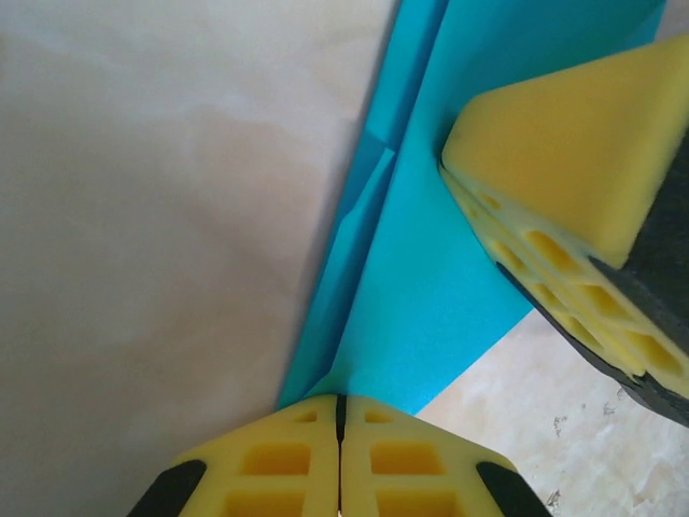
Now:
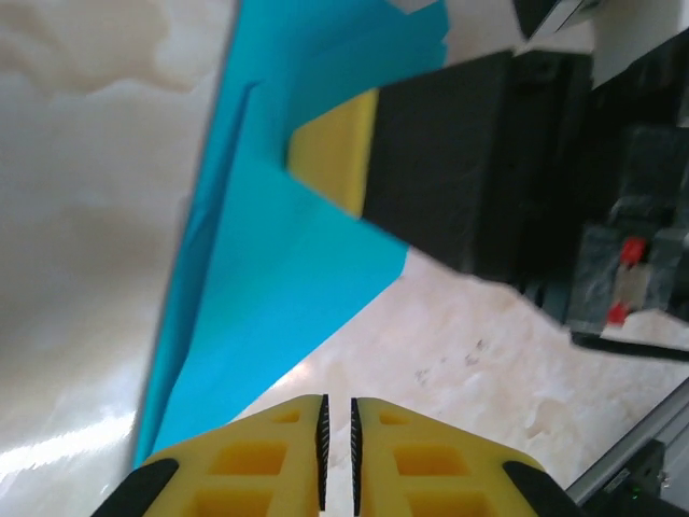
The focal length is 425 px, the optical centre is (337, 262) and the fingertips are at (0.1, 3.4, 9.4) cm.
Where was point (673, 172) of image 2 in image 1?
out of view
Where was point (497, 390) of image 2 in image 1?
[623, 447]
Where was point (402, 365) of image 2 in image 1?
[544, 408]
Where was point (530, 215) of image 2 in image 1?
out of view
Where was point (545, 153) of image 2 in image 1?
out of view
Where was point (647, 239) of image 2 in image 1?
out of view
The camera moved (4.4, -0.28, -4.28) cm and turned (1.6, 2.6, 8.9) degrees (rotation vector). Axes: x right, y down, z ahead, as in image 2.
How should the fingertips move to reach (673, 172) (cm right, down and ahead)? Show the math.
Same point in image 1: out of view, so can't triangulate
Depth by eye ≈ 8.2 cm
Right of the camera = (x - centre x) * depth / focal length = (673 - 337) * 8.2 / 425 = 6.5 cm
Down from the camera = (y - centre y) * depth / focal length = (172 - 262) * 8.2 / 425 = -1.7 cm
From the fingertips = (right, down, depth) - fingertips = (6.5, -1.7, 8.2) - (0.1, 3.4, 9.4) = (6.4, -5.1, -1.2) cm
If I closed now, would that point be between the fingertips? no
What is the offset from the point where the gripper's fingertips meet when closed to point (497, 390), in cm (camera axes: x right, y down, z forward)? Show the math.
Same point in image 1: (623, 447)
Lens distortion: small
Without the rotation = (623, 447) rotated by (-1.6, -2.6, -8.9) degrees = (624, 411)
Parallax in x = 624 - 497 = 127 px
Pixels from centre = 624 - 337 = 287 px
Depth = (focal length * move right - pixels from centre * move ahead) / parallax = (425 * 4.4 - 287 * (-4.28)) / 127 = (1870 - (-1228.36)) / 127 = 3098.36 / 127 = 24.4 cm
Right of the camera = (x - centre x) * depth / focal length = (497 - 337) * 24.4 / 425 = 9.2 cm
Down from the camera = (y - centre y) * depth / focal length = (390 - 262) * 24.4 / 425 = 7.3 cm
From the fingertips = (right, down, depth) - fingertips = (9.2, 7.3, 24.4) - (0.1, 3.4, 9.4) = (9.1, 3.9, 15.0) cm
If I closed now, would that point be between the fingertips? no
